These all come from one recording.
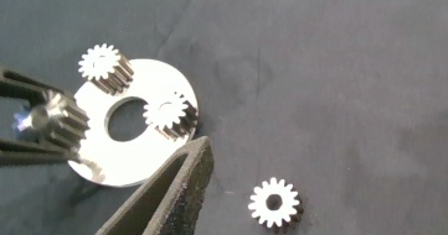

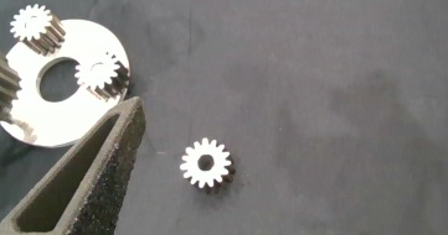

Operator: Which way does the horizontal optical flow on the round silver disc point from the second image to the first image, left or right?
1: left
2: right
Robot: 2: right
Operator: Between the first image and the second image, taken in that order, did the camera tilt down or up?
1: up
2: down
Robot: 2: down
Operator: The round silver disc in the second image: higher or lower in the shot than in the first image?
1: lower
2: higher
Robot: 2: higher
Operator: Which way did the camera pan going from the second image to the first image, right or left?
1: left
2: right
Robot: 1: left
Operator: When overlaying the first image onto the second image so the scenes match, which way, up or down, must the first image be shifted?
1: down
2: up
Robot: 2: up
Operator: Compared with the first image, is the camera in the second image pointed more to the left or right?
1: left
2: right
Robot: 2: right
